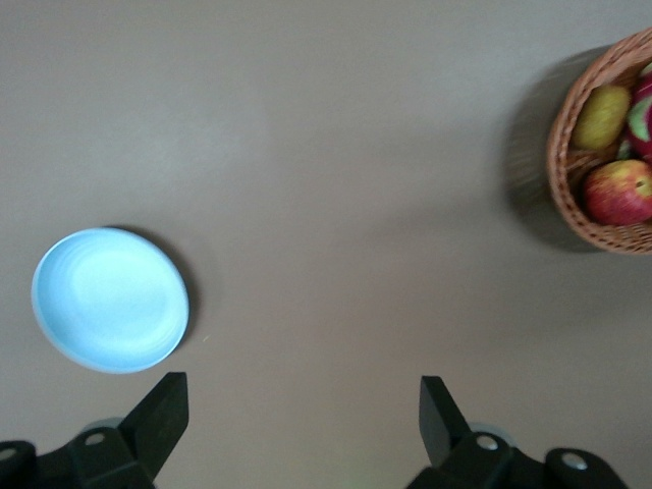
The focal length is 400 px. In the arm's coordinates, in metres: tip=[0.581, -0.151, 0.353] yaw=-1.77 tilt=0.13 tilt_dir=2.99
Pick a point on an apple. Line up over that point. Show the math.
Apple: at (617, 189)
Spot straight below the gripper: (319, 236)
Offset right in the image ≈ 0.322 m
Offset up in the image ≈ 0.061 m
Image right, in the arm's axes = (cos(yaw), sin(yaw)) = (cos(-1.77), sin(-1.77)) = (-0.198, -0.980)
Image up, in the arm's axes = (-sin(yaw), cos(yaw)) = (0.980, -0.198)
Move = offset right × image right + offset up × image up = 0.322 × (-0.198, -0.980) + 0.061 × (0.980, -0.198) = (-0.004, -0.328) m
Target = tip + move = (0.581, -0.151) + (-0.004, -0.328) = (0.577, -0.479) m
Length of the move = √((-0.004)² + (-0.328)²) = 0.328 m
Already lined up (within 0.02 m)? 0.328 ≥ 0.02, so no
